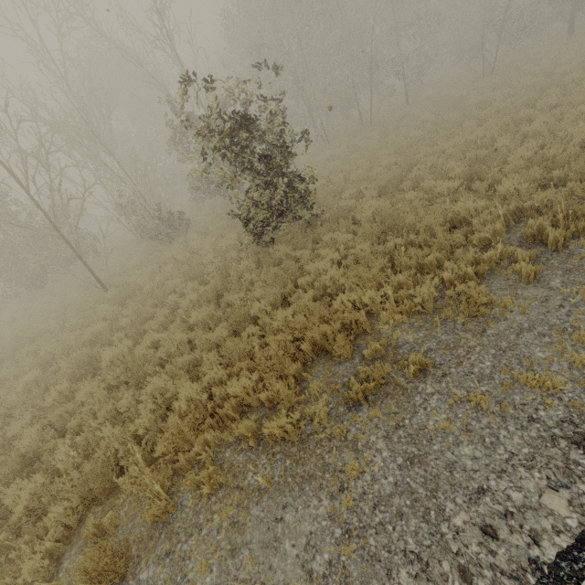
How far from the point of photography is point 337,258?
24.3ft

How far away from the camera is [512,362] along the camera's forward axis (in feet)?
12.5

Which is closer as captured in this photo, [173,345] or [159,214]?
[173,345]

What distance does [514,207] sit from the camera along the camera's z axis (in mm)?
6336

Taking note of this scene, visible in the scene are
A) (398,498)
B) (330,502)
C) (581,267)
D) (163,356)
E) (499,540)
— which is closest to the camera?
(499,540)

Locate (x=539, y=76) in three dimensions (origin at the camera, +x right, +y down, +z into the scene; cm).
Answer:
(1242, -1086, 1470)

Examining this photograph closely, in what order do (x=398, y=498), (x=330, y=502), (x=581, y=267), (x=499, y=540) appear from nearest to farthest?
(x=499, y=540), (x=398, y=498), (x=330, y=502), (x=581, y=267)

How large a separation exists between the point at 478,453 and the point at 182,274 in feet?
32.9

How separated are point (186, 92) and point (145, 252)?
11.2m

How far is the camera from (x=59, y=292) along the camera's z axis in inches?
629

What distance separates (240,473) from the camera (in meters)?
3.97

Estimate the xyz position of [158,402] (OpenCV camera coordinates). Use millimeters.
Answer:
(-2597, 2136, 5672)

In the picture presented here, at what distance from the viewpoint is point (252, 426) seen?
418cm

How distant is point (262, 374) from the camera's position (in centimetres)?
520

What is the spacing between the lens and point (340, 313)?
18.8 feet

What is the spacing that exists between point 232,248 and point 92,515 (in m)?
8.44

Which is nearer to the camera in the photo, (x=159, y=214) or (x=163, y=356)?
(x=163, y=356)

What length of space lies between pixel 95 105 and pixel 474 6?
76.6ft

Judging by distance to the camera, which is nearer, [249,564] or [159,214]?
[249,564]

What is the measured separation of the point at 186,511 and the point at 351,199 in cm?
928

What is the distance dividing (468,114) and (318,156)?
8.70 meters

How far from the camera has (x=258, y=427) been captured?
14.2 ft
